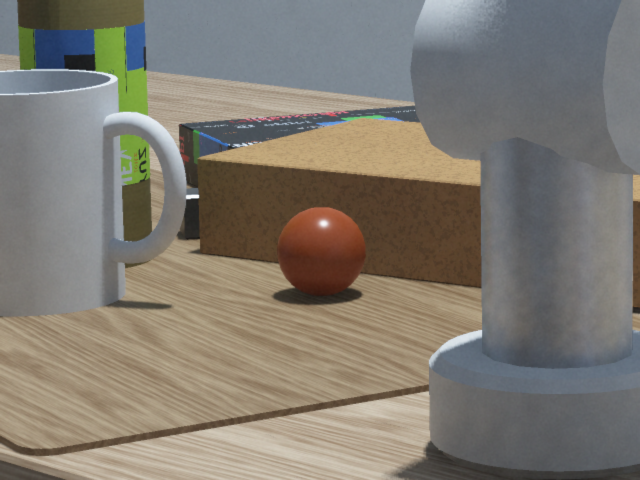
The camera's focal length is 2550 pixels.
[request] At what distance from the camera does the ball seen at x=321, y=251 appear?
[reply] 44.2in
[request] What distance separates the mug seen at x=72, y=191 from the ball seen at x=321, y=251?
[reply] 4.4in
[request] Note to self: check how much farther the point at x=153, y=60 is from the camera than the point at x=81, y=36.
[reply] 134.0in
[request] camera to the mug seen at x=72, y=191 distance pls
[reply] 43.9in
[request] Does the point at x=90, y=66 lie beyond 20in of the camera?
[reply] Yes
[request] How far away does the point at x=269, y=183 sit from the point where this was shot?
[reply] 47.7in
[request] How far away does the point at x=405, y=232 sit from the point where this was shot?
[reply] 46.1in
